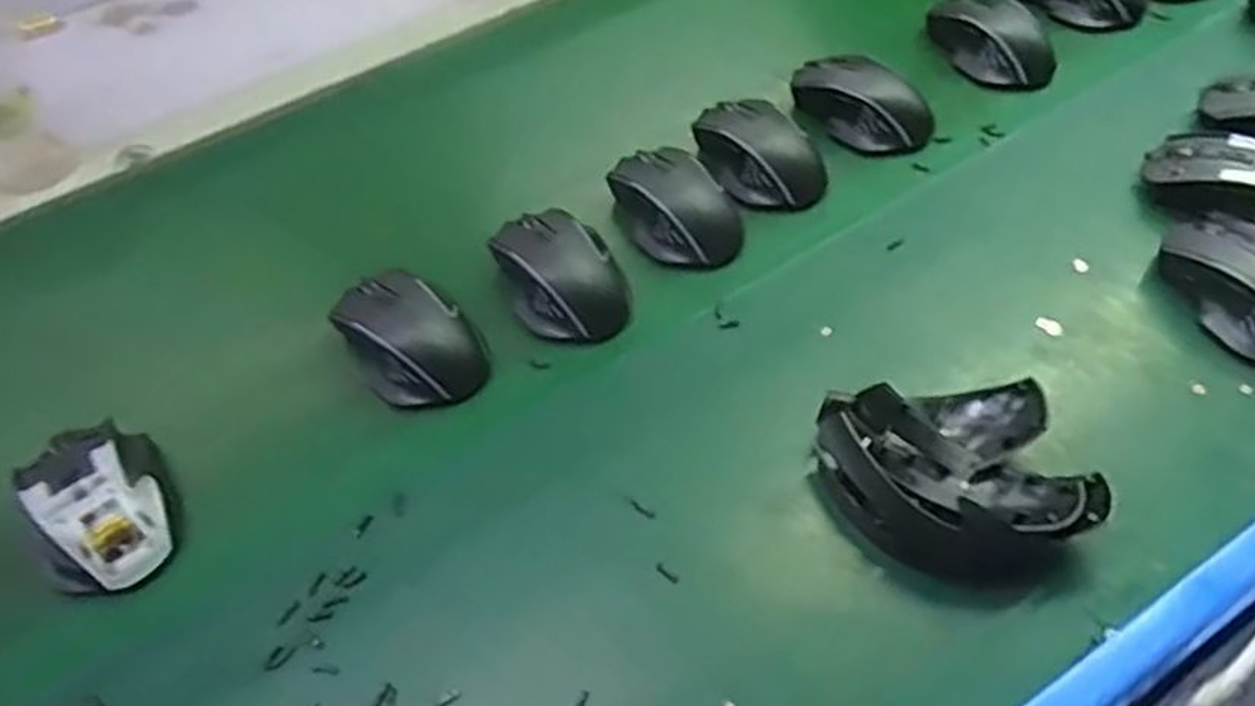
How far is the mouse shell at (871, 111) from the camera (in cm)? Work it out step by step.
Edges: (803, 64), (922, 148)
Actual size: about 11.4 cm
Size in pixels = sqrt((922 - 803)^2 + (148 - 64)^2) = 146 px
Focal length: about 930 px
Distance = focal length * actual size / size in pixels = 930 * 11.4 / 146 = 72.6 cm
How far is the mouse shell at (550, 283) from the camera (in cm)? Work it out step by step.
Edges: (532, 212), (598, 343)
Actual size: about 10.0 cm
Size in pixels = sqrt((598 - 532)^2 + (343 - 212)^2) = 147 px
Distance = focal length * actual size / size in pixels = 930 * 10.0 / 147 = 63.3 cm
